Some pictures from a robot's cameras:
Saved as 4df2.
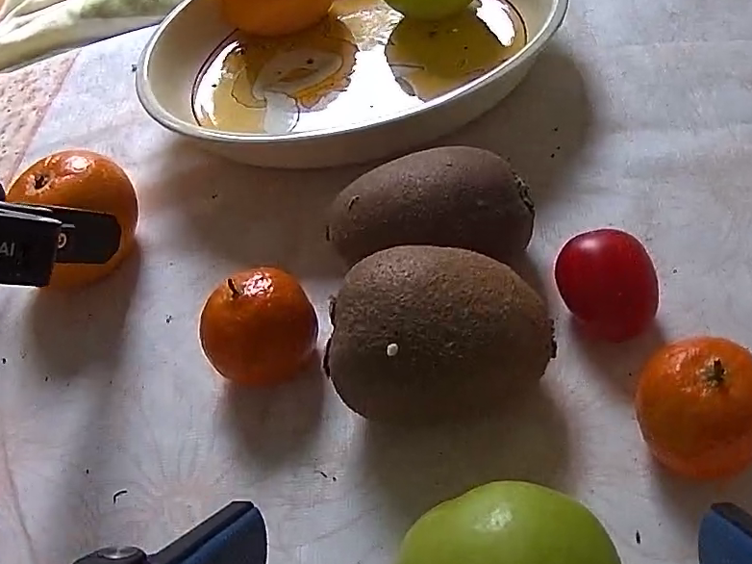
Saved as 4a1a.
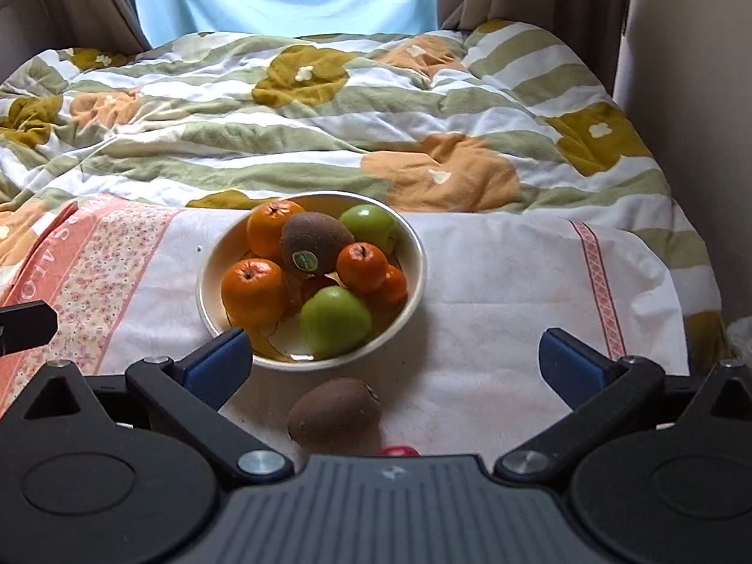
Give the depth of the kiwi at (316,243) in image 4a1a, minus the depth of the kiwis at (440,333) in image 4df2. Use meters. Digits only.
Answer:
0.169
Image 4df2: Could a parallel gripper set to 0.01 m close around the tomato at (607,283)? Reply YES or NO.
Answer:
NO
